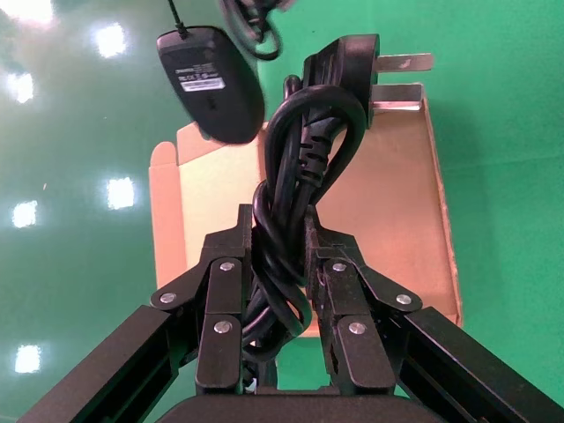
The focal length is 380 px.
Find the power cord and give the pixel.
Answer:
[294, 189]

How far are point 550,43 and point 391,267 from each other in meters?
0.271

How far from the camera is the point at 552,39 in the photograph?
398 millimetres

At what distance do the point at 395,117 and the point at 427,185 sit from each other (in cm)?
7.9

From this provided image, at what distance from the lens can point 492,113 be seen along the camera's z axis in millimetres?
413

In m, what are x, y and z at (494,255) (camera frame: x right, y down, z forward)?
(0.216, 0.045, 0.404)

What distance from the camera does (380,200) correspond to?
0.423m

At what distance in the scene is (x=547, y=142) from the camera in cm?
39.4

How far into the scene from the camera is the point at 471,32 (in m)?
0.424

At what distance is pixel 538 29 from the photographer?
40.2 centimetres

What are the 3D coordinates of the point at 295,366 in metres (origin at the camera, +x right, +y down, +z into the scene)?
(0.016, 0.188, 0.465)

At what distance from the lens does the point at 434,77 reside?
43.6 centimetres

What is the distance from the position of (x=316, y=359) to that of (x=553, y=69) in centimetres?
39.2

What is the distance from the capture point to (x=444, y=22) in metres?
0.435

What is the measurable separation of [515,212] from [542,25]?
18.9cm
